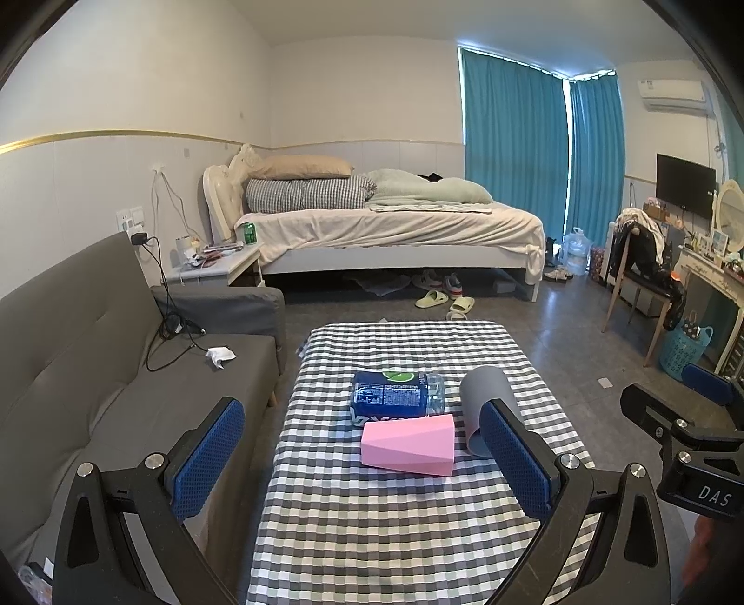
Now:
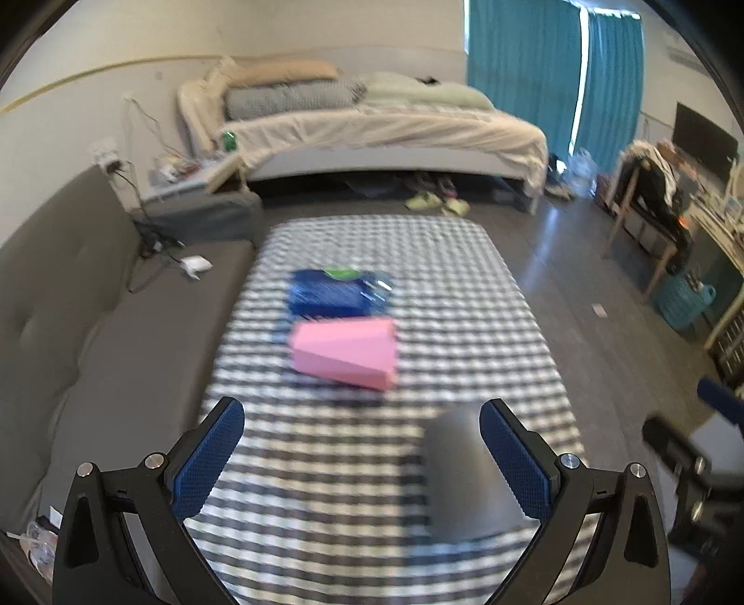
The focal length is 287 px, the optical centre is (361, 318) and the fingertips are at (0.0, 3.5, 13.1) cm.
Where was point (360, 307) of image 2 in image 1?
[421, 407]
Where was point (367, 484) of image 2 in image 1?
[439, 556]
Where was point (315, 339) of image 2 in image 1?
[381, 435]
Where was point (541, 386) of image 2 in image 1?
[570, 455]
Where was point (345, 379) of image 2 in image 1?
[412, 469]
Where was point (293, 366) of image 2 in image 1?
[358, 460]
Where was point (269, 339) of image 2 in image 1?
[328, 435]
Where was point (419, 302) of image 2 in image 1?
[460, 398]
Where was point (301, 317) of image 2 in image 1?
[365, 416]
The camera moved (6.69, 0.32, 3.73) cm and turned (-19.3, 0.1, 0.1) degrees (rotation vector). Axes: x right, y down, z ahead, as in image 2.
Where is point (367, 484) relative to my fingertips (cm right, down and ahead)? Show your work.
In image 1: (439, 556)
Lens distortion: too large to triangulate
Depth ≈ 21.5 cm
Right of the camera ≈ 0.5 cm
Down from the camera ≈ 14.1 cm
From the fingertips = (right, down, depth) − fingertips = (0.5, 14.1, 21.5) − (0.0, 3.5, 13.1) = (0.5, 10.6, 8.4) cm
Between the fingers? no
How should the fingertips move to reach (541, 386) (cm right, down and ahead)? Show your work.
In image 1: (570, 455)
Lens distortion: too large to triangulate
Depth ≈ 26.7 cm
Right of the camera ≈ 20.0 cm
Down from the camera ≈ 7.5 cm
From the fingertips = (right, down, depth) − fingertips = (20.0, 7.5, 26.7) − (0.0, 3.5, 13.1) = (20.0, 4.0, 13.6) cm
Between the fingers? no
